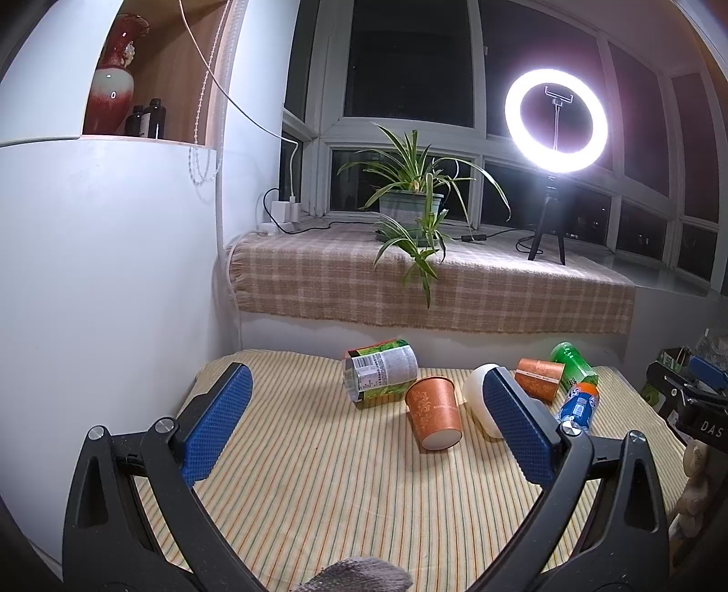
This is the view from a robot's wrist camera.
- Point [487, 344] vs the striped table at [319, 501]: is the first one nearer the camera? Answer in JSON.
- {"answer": false}
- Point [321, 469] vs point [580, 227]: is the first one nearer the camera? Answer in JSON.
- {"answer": true}
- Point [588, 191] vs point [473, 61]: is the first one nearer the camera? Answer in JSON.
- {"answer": false}
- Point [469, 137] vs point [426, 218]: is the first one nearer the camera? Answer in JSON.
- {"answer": false}
